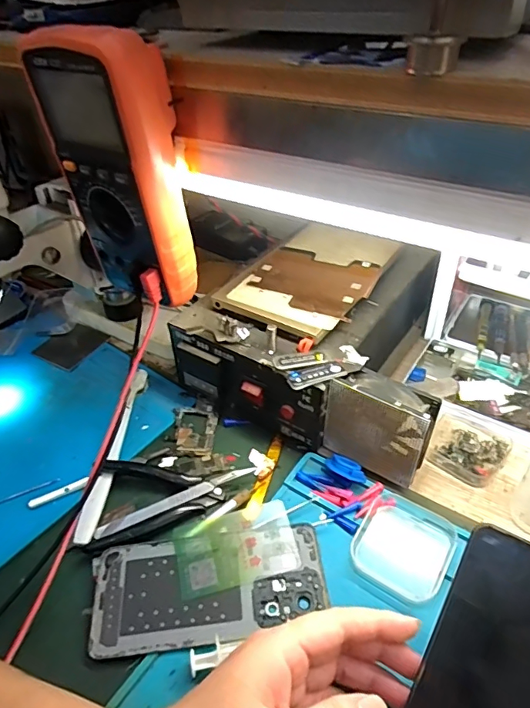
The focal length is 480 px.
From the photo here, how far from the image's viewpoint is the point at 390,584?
13.25 inches

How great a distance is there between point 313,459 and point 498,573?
7.02 inches

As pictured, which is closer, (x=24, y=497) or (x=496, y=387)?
(x=24, y=497)

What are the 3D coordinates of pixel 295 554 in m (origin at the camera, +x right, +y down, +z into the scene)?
(0.022, 0.145, 0.346)

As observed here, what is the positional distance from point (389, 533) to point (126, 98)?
338 millimetres

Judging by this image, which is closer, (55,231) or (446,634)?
(446,634)

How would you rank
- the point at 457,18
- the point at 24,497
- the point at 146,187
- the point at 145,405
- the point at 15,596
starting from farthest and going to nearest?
the point at 145,405, the point at 24,497, the point at 15,596, the point at 146,187, the point at 457,18

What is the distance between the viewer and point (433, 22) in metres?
0.206

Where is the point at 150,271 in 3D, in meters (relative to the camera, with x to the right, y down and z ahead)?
(-0.084, -0.060, 0.348)

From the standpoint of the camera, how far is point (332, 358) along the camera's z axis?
1.283 feet

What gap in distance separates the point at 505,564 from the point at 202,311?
31.1 cm

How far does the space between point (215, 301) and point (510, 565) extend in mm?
303

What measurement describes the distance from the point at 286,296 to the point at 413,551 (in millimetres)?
231

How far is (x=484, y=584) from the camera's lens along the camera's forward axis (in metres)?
0.259

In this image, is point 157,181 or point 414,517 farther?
point 414,517

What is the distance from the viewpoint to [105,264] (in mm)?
385

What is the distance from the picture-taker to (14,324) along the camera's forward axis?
0.584m

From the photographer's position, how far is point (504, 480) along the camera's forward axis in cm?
40.1

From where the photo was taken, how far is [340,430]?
40.0 cm

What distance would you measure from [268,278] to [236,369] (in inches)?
3.82

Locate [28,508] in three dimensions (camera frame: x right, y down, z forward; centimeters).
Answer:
(-19.5, 12.7, 39.3)

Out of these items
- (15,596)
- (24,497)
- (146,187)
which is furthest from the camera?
(24,497)

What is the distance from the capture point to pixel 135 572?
34.2cm
